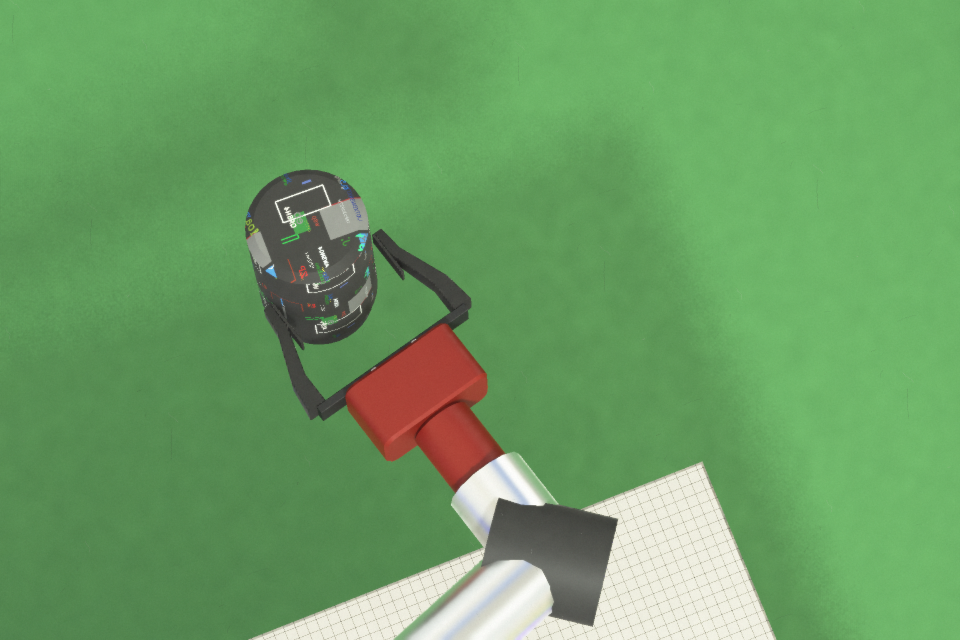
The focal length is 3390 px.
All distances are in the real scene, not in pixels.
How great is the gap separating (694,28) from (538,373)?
0.370 meters

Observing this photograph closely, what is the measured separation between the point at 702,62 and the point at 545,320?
29.5 centimetres

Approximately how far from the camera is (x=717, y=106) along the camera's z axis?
127.15 inches

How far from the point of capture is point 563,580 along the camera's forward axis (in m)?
2.246

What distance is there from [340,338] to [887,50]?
3.292 ft

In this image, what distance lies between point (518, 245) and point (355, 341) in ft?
0.588

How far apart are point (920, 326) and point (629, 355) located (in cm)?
27.5

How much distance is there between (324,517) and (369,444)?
0.080 metres

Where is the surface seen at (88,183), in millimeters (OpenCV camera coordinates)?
(-372, -130, 3215)

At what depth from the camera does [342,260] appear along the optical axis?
2.288 metres

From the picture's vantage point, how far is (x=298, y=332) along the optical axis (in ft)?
7.819

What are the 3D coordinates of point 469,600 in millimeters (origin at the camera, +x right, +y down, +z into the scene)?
(-7, 184, 2226)

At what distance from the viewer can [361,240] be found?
2.296m

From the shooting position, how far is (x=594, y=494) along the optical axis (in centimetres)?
314.8

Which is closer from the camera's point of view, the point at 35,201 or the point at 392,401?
the point at 392,401

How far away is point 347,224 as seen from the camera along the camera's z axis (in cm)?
229.6

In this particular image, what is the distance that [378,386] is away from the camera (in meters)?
2.303

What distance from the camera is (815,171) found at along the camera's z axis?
3.215 m

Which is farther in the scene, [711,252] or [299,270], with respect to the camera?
[711,252]

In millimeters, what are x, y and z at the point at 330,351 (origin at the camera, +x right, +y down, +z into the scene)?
(-140, 30, 3178)
